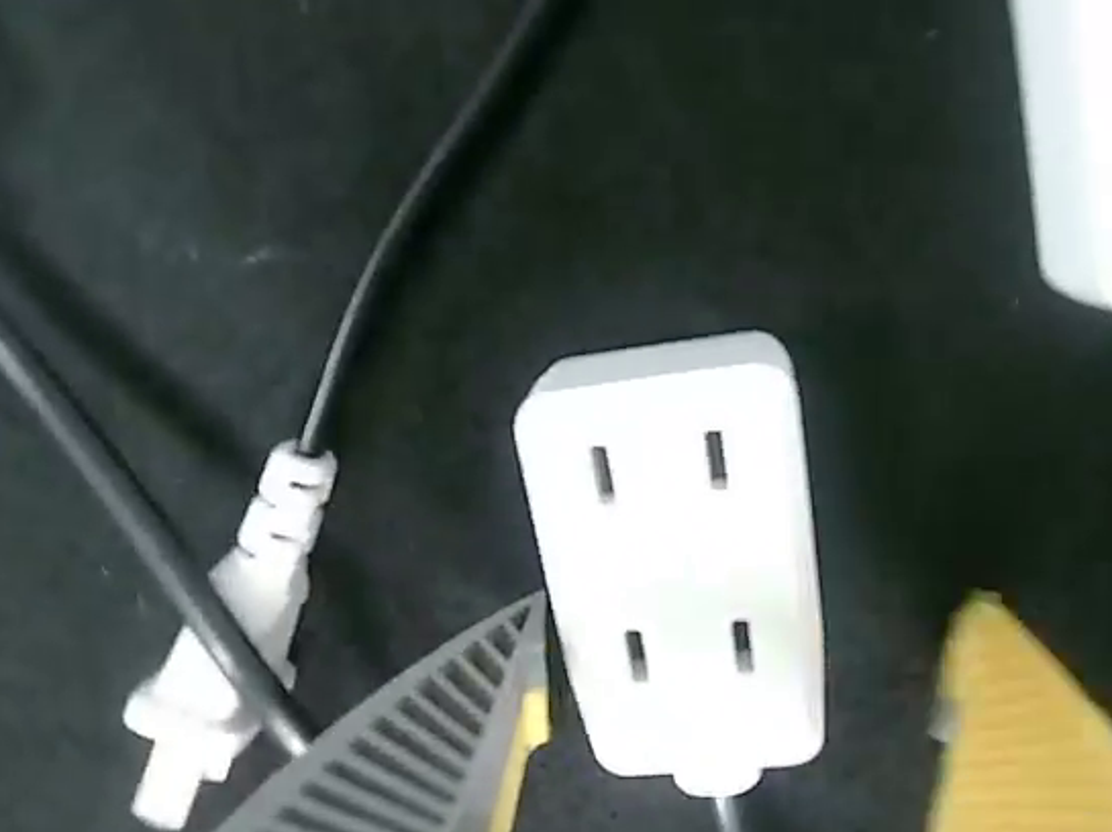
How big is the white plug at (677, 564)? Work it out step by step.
Actual size ≈ 5.5 cm
Edges: (646, 347), (712, 797)
Apparent size = sqrt((712 - 646)^2 + (797 - 347)^2) = 455 px
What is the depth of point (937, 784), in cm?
12.8
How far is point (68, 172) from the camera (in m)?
0.113
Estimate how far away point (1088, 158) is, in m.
0.083
